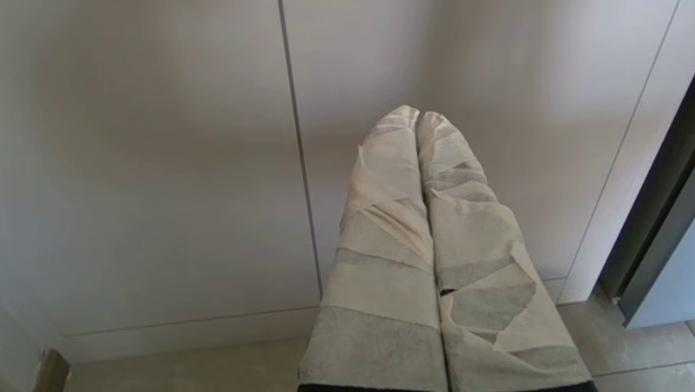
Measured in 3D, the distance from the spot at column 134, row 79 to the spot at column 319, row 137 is 8.6 inches.
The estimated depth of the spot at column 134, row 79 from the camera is 23.3 inches.
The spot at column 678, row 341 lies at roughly 42.1 inches from the camera.
